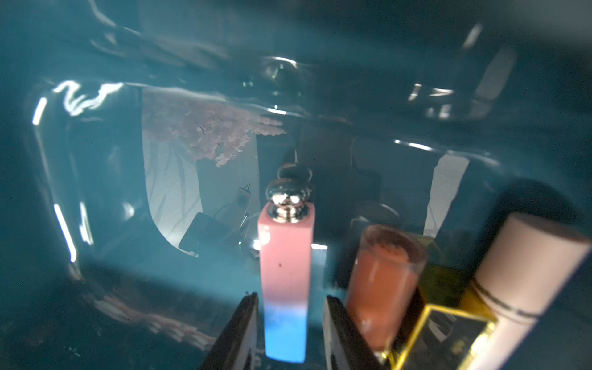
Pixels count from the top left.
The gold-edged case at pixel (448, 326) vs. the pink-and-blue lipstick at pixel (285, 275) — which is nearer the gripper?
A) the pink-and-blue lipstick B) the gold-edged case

A

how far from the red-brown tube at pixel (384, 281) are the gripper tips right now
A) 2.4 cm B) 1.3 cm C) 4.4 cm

C

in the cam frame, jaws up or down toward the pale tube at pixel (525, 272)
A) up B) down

A

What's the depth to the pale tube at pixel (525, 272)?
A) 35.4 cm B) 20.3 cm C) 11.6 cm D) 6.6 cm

D

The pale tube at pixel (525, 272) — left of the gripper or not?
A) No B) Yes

A

